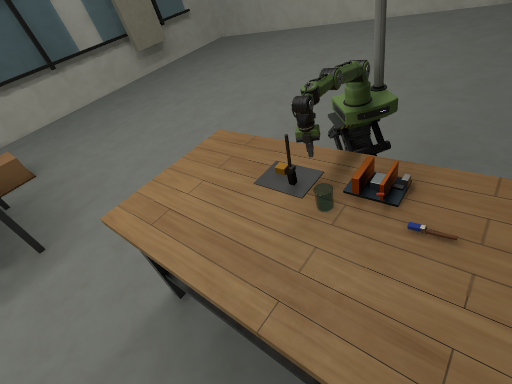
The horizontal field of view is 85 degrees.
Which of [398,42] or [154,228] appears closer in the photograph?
[154,228]

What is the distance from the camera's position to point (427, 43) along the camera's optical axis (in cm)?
434.4

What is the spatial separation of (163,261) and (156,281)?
1.08m

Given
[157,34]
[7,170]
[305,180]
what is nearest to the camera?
[305,180]

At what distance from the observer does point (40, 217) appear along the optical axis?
322.0 centimetres

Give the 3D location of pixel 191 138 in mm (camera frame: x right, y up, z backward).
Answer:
(-877, 727, -3833)

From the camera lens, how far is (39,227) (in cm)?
306.2

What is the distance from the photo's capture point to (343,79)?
123.9 cm

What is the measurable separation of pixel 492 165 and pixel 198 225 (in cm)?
226.7

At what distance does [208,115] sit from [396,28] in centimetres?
398.7

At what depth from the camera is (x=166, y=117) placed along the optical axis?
469.6 cm

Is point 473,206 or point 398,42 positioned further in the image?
point 398,42

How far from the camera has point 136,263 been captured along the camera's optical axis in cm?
228.5

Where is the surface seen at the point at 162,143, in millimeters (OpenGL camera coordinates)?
(-1307, 678, -3942)

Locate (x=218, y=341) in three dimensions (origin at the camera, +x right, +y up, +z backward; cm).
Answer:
(-21.8, -86.9, -163.9)

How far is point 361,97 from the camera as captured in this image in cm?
147.0

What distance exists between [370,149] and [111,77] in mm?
7298

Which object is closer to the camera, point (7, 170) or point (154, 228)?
point (154, 228)

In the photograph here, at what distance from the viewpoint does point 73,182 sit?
369.7cm

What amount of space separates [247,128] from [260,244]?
2755mm

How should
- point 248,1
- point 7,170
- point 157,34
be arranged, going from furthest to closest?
point 248,1 > point 157,34 > point 7,170

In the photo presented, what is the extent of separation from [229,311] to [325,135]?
2509mm

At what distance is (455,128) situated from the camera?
2.60 m
